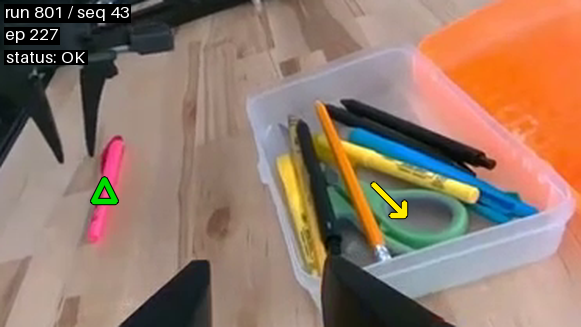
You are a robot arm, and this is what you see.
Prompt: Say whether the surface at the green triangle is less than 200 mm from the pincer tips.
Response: no

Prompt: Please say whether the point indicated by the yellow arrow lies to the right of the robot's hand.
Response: yes

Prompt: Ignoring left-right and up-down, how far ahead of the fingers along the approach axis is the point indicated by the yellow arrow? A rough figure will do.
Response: Roughly 169 mm.

